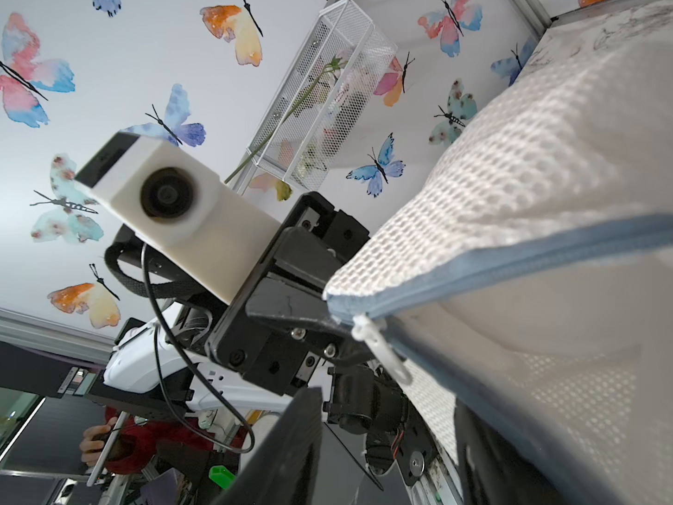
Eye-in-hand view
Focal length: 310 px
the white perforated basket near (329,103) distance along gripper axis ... 0.440 m
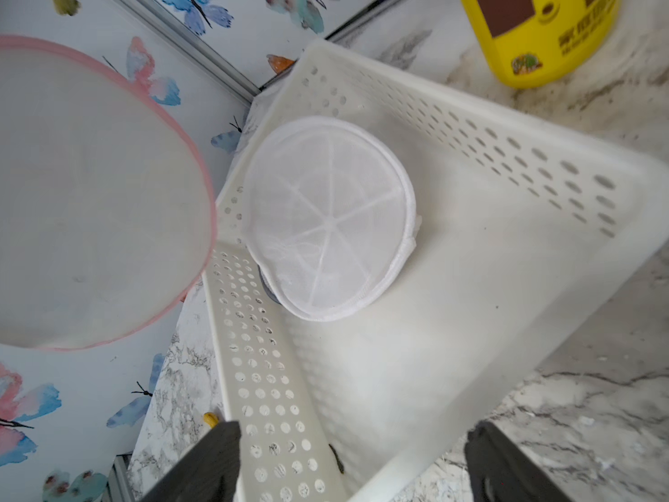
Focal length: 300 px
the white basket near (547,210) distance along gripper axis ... 0.118 m
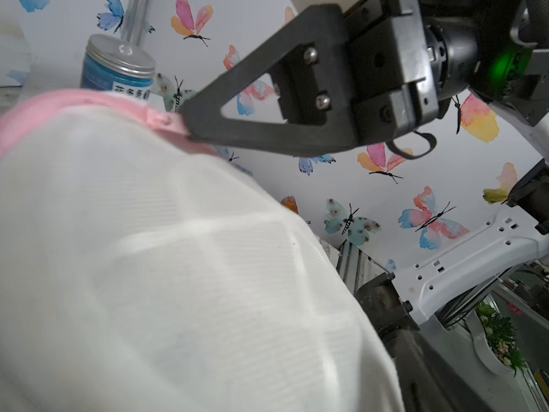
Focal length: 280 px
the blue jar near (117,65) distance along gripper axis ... 0.240 m
